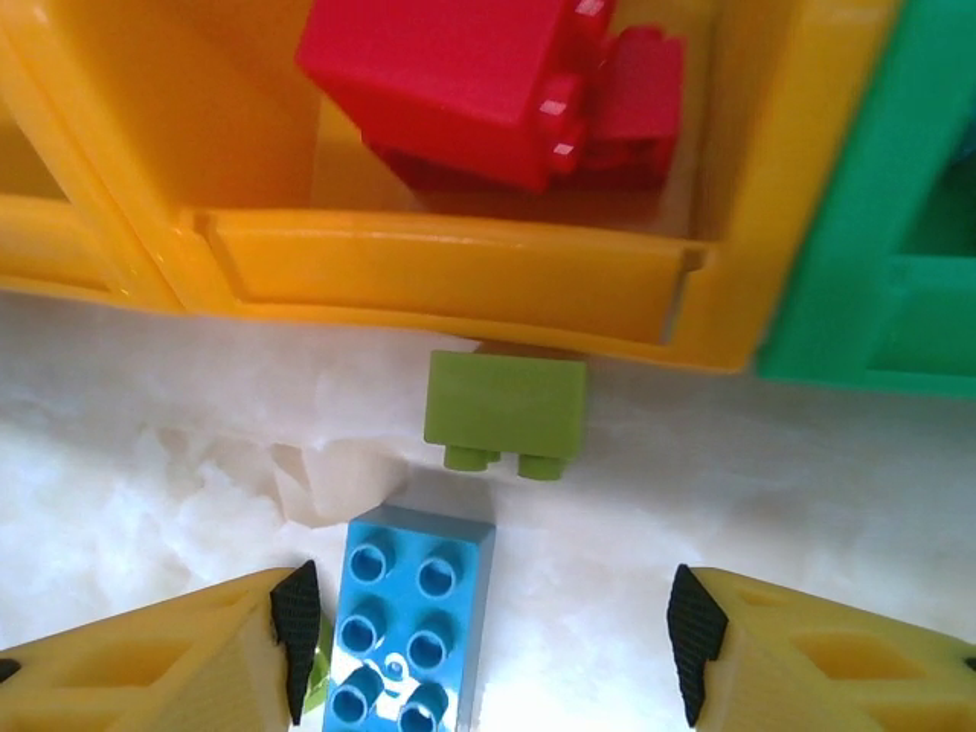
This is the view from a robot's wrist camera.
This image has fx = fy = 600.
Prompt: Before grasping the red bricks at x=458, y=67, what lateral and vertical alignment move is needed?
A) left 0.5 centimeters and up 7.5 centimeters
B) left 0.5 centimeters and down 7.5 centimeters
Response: A

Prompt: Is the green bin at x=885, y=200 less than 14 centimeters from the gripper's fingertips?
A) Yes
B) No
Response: A

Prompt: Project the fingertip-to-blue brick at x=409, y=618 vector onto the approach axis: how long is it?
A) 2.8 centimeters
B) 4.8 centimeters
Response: A

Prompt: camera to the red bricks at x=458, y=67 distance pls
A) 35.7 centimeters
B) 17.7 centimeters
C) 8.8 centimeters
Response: C

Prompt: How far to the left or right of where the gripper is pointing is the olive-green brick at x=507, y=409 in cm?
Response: Right 0.3 centimeters.

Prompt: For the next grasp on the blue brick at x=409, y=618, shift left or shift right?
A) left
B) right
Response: A

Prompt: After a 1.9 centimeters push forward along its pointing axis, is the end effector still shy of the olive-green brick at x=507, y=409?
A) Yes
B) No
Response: A

